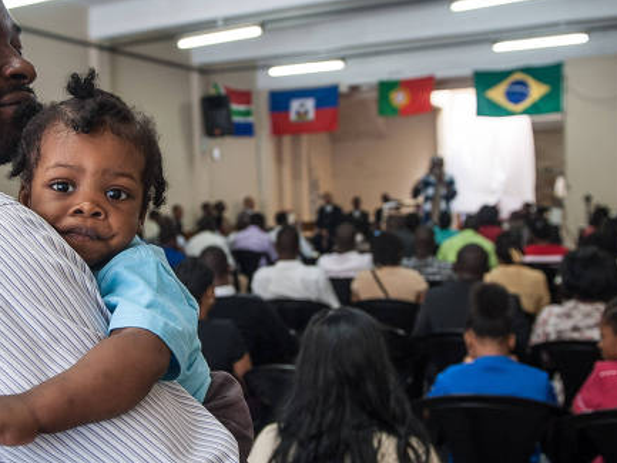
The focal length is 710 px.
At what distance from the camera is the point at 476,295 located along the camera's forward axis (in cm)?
310

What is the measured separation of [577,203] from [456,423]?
480 inches

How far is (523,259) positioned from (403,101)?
6255 mm

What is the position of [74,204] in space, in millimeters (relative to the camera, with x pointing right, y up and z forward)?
(-317, 37, 944)

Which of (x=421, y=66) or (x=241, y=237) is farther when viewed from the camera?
(x=421, y=66)

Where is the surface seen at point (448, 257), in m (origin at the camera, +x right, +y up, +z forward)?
(1.25, -0.23, 6.63)

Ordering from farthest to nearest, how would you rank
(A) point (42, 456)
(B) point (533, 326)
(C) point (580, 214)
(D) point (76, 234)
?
1. (C) point (580, 214)
2. (B) point (533, 326)
3. (D) point (76, 234)
4. (A) point (42, 456)

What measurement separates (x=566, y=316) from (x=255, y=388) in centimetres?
162

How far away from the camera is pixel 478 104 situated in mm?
11633

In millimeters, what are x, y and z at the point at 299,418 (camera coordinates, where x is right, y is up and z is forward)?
(-26, -510, 1965)

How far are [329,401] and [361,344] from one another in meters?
0.18

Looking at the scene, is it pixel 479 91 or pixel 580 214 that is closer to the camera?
pixel 479 91

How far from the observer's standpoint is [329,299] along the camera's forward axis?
5174 mm

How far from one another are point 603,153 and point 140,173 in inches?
556

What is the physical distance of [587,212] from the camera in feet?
44.6

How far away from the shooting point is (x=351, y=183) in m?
21.2

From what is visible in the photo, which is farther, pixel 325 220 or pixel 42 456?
pixel 325 220

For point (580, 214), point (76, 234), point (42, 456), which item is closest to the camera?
point (42, 456)

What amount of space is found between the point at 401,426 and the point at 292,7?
25.4 feet

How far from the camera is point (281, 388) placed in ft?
10.6

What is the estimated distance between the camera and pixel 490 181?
1824 cm

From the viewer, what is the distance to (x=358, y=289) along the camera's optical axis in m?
5.17

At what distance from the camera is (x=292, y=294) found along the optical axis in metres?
5.12
